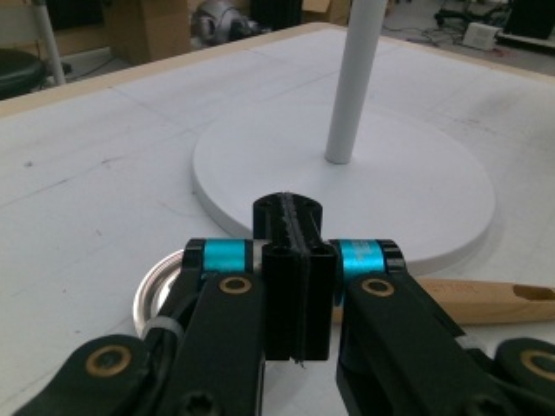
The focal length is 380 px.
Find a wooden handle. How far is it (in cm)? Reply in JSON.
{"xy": [479, 302], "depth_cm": 16.9}
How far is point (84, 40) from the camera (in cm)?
236.1
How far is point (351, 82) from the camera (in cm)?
23.3
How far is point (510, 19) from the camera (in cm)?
292.3
